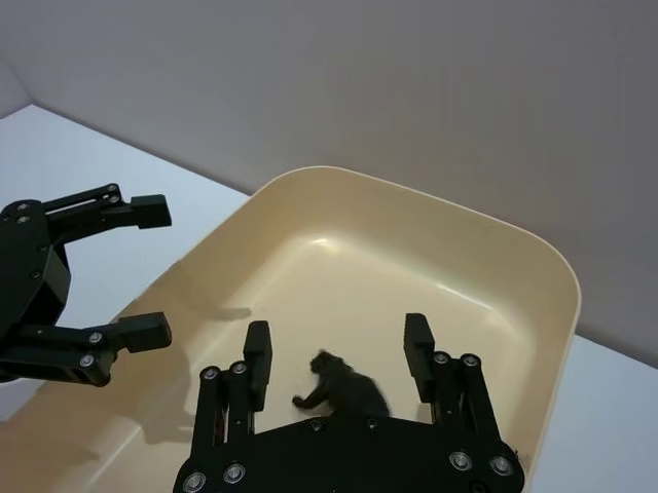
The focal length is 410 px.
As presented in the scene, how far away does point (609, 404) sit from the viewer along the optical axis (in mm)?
263

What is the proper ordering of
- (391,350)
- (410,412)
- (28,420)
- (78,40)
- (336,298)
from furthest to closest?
(78,40), (336,298), (391,350), (410,412), (28,420)

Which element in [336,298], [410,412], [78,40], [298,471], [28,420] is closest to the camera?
[298,471]

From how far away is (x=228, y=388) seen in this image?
14.4 centimetres

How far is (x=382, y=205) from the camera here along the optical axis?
1.078 ft

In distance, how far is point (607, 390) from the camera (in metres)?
0.269

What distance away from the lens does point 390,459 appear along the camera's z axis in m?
0.106

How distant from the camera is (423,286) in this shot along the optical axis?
1.119 feet

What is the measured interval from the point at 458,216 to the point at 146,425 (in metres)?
0.275

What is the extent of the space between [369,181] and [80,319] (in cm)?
30.5

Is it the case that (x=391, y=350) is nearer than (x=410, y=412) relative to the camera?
No

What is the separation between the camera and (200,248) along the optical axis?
0.300 metres

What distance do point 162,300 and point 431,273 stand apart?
0.693ft

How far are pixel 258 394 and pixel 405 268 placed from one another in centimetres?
22.9

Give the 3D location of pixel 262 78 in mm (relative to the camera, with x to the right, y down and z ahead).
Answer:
(-53, -136, 325)

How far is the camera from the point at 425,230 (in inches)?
12.58

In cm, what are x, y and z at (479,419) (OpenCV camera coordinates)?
(5.0, 5.7, 13.3)

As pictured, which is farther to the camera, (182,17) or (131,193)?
(131,193)

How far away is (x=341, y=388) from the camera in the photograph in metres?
0.296

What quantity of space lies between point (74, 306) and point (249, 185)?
8.50 inches

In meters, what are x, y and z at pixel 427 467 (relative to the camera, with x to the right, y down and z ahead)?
(0.025, 0.057, 0.103)

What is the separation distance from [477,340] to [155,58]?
0.389 m

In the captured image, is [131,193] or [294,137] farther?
[131,193]
